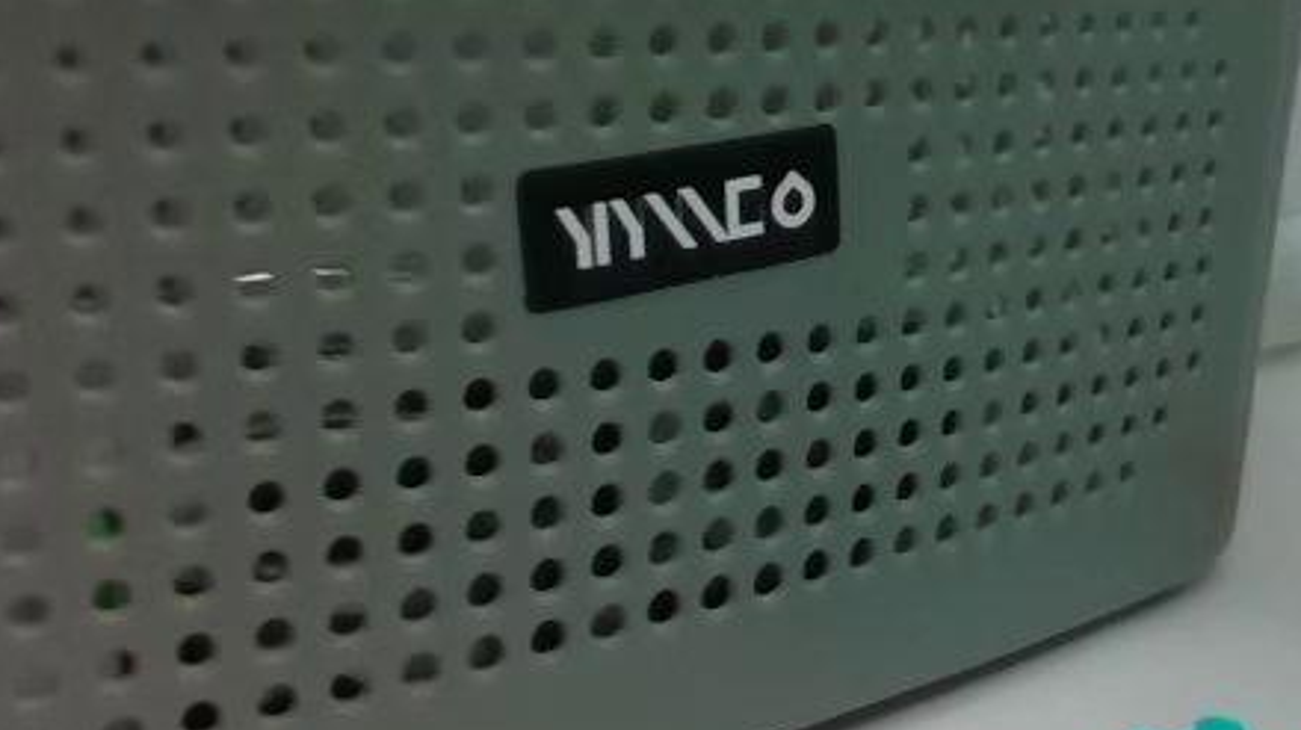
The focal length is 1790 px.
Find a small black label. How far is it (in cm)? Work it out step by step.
Location: (631, 226)
Endpoints: (670, 152), (690, 280)
Apparent size = sqrt((690 - 670)^2 + (280 - 152)^2) = 130 px
True size: about 2.1 cm
Depth = focal length * true size / apparent size = 1790 * 2.1 / 130 = 28.9 cm
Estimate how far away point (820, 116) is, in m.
0.294
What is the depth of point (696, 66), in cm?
27.7
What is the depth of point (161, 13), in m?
0.229
